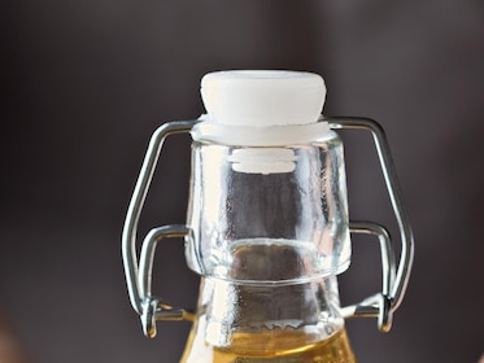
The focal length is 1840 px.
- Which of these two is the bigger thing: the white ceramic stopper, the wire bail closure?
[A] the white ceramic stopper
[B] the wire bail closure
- [B]
